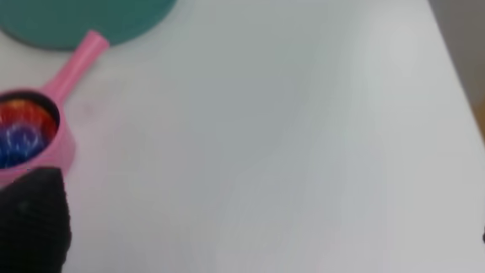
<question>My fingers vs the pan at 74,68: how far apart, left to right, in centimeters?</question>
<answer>Left: 18.0 cm.</answer>
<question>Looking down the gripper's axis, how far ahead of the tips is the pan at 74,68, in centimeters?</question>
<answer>About 33.6 cm.</answer>
